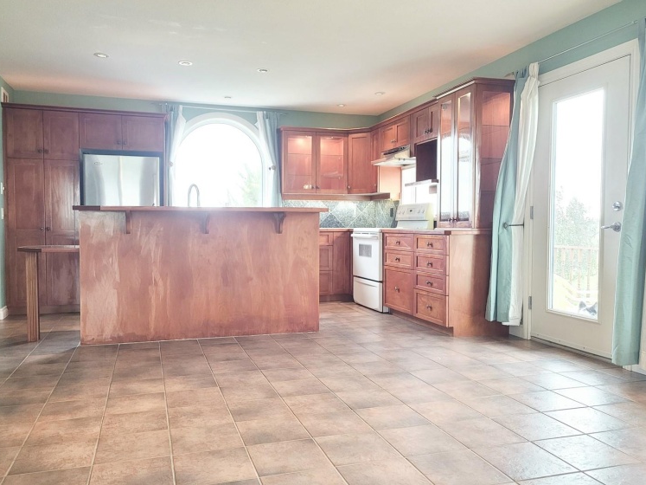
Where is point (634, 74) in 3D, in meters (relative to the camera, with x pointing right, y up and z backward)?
(2.10, 1.13, -3.45)

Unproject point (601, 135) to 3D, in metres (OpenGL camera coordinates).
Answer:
(2.04, 0.78, -3.74)

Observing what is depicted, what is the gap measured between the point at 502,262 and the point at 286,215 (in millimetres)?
1962

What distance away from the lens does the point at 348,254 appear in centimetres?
677

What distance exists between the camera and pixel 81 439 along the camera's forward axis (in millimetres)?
2268

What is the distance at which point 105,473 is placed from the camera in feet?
6.39

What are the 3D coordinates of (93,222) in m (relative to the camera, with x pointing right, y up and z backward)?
(-1.89, 0.17, -4.13)

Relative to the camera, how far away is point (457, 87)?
477 cm

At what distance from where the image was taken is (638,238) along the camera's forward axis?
3.22m

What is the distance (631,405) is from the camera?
2.75 meters

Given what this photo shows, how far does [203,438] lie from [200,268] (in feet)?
7.46

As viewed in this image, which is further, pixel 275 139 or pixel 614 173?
pixel 275 139

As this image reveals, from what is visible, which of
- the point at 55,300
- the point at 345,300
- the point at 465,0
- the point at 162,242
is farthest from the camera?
the point at 345,300

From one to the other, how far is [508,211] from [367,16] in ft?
6.68

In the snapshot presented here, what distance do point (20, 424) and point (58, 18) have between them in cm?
300

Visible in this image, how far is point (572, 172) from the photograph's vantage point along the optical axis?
402cm

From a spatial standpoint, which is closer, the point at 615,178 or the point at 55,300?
the point at 615,178

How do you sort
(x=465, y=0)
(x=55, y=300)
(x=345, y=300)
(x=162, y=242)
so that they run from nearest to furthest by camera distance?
(x=465, y=0) < (x=162, y=242) < (x=55, y=300) < (x=345, y=300)

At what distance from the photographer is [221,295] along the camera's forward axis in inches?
176

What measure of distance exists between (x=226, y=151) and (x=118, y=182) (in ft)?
5.31

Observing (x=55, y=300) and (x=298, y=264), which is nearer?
(x=298, y=264)

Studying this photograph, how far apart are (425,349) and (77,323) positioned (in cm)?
349

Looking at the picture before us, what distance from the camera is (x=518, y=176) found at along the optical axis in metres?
4.41
